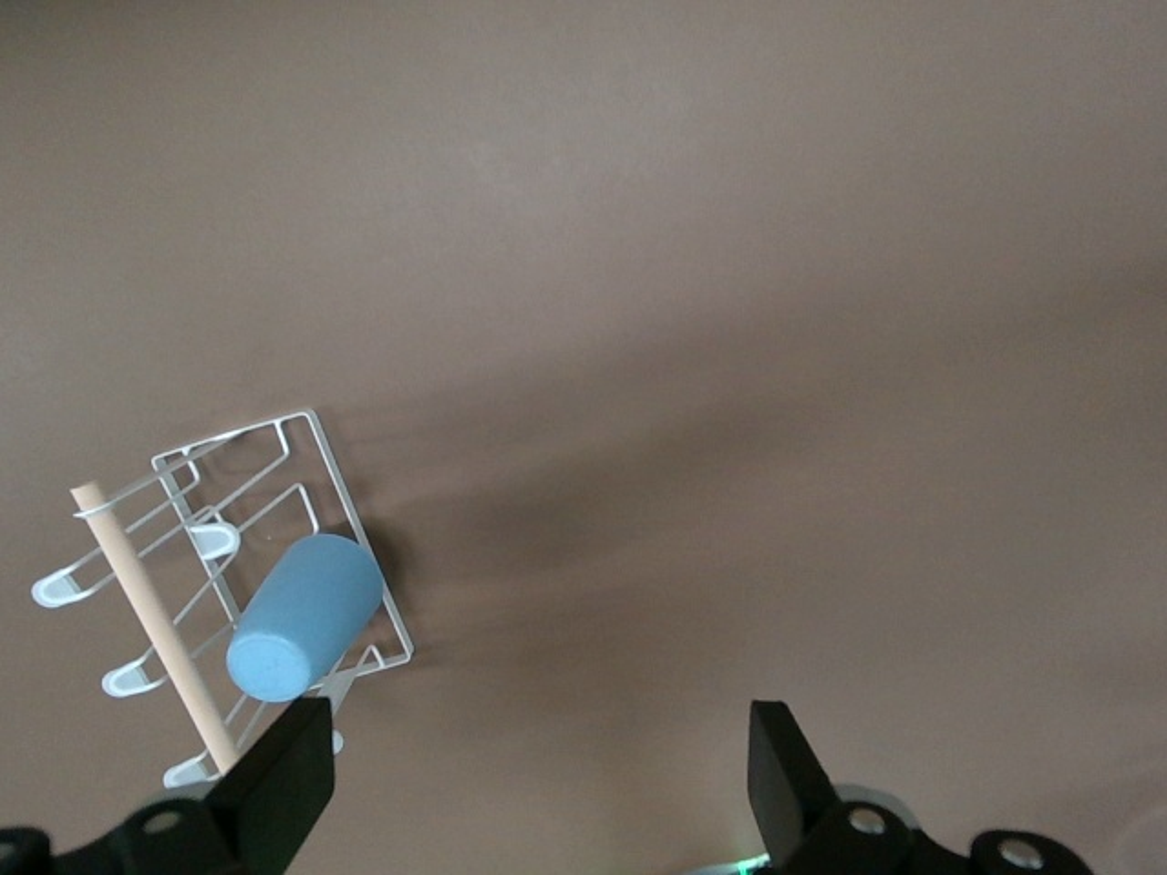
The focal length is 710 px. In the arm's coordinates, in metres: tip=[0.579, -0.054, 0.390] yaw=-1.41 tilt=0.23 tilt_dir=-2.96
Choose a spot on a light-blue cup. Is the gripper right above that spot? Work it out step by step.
Light-blue cup: at (310, 609)
Spot straight below the gripper: (571, 367)
Offset right in the picture: about -0.174 m
Offset up in the picture: about -0.133 m
Picture right, in the arm's axes = (cos(yaw), sin(yaw)) = (cos(-1.41), sin(-1.41)) = (0.160, -0.987)
Picture up, in the arm's axes = (-sin(yaw), cos(yaw)) = (0.987, 0.160)
Move = offset right * picture right + offset up * picture up = -0.174 * (0.160, -0.987) + (-0.133) * (0.987, 0.160) = (-0.159, 0.150) m
Goal = tip + move = (0.579, -0.054) + (-0.159, 0.150) = (0.420, 0.096) m
Distance to move = sqrt((-0.159)^2 + 0.150^2) = 0.219 m
Lined up (within 0.02 m)? 0.219 >= 0.02, so no
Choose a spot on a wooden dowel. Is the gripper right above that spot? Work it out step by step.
Wooden dowel: at (106, 529)
Spot straight below the gripper: (571, 367)
Offset right in the picture: about -0.254 m
Offset up in the picture: about -0.049 m
Picture right, in the arm's axes = (cos(yaw), sin(yaw)) = (cos(-1.41), sin(-1.41)) = (0.160, -0.987)
Picture up, in the arm's axes = (-sin(yaw), cos(yaw)) = (0.987, 0.160)
Move = offset right * picture right + offset up * picture up = -0.254 * (0.160, -0.987) + (-0.049) * (0.987, 0.160) = (-0.089, 0.243) m
Goal = tip + move = (0.579, -0.054) + (-0.089, 0.243) = (0.490, 0.189) m
Distance to move = sqrt((-0.089)^2 + 0.243^2) = 0.259 m
Lined up (within 0.02 m)? 0.259 >= 0.02, so no
